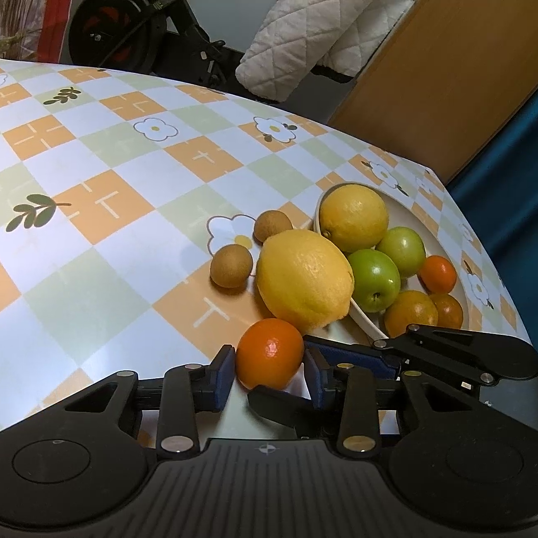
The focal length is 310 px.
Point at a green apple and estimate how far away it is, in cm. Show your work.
Pixel: (377, 281)
Opposite edges: (371, 249), (379, 311)
Apparent size = sqrt((379 - 371)**2 + (311 - 249)**2) = 63 px
True size ~ 4.4 cm
Depth = focal length * true size / apparent size = 310 * 4.4 / 63 = 21.7 cm
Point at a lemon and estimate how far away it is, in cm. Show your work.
Pixel: (303, 275)
Opposite edges: (285, 230), (323, 325)
Apparent size = sqrt((323 - 285)**2 + (325 - 230)**2) = 102 px
True size ~ 5.9 cm
Depth = focal length * true size / apparent size = 310 * 5.9 / 102 = 17.9 cm
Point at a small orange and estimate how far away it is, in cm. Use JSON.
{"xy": [269, 350], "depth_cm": 14.6}
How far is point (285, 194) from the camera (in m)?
0.28
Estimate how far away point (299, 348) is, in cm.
15.3
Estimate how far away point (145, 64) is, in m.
0.85
